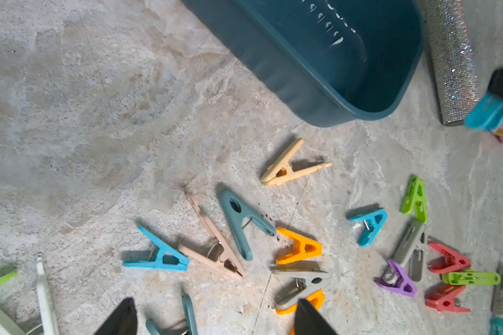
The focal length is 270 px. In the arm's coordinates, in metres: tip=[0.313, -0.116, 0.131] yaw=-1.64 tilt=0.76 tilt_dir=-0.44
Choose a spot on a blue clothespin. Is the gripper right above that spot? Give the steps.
Blue clothespin: pixel (155, 263)
Where the gripper would land: (166, 260)
Offset right in the picture ~ -0.009 m
Offset up in the picture ~ -0.001 m
Picture right, in the arm's axes = (cos(yaw), sin(yaw)) = (cos(-1.64), sin(-1.64)) = (-0.069, -0.998)
Picture up, in the arm's axes = (-sin(yaw), cos(yaw)) = (0.998, -0.069)
Move = offset right * picture right + offset up * picture up = -0.009 * (-0.069, -0.998) + (-0.001) * (0.998, -0.069) = (0.000, 0.009) m
Target = tip + move = (0.313, -0.116) + (0.000, 0.009) = (0.313, -0.107) m
Distance to move = sqrt(0.000**2 + 0.009**2) = 0.009 m
Lined up (within 0.02 m)? 0.009 < 0.02, so yes
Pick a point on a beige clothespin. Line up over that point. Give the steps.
Beige clothespin: pixel (280, 173)
Where the gripper would land: (166, 260)
Offset right in the picture ~ 0.104 m
Offset up in the picture ~ 0.067 m
Picture right, in the arm's axes = (cos(yaw), sin(yaw)) = (cos(-1.64), sin(-1.64)) = (-0.069, -0.998)
Picture up, in the arm's axes = (-sin(yaw), cos(yaw)) = (0.998, -0.069)
Move = offset right * picture right + offset up * picture up = 0.104 * (-0.069, -0.998) + 0.067 * (0.998, -0.069) = (0.060, -0.108) m
Target = tip + move = (0.313, -0.116) + (0.060, -0.108) = (0.373, -0.224) m
Distance to move = sqrt(0.060**2 + (-0.108)**2) = 0.124 m
Lined up before moving (within 0.02 m)? 0.124 >= 0.02, so no
